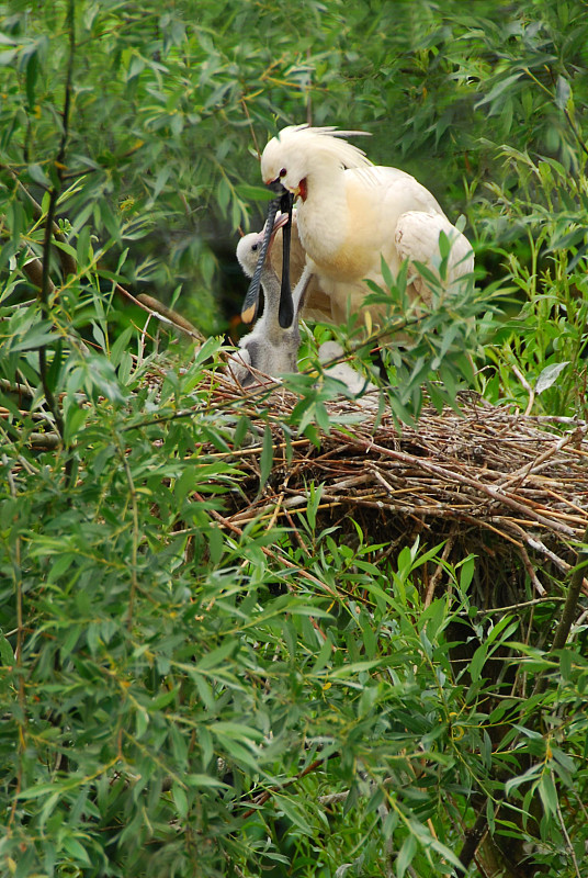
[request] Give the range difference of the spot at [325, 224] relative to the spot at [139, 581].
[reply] roughly 0.94 m
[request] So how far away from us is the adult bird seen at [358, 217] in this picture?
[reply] roughly 2.30 m
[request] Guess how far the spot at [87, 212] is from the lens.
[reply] roughly 1.36 m
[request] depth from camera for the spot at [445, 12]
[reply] roughly 1.44 m
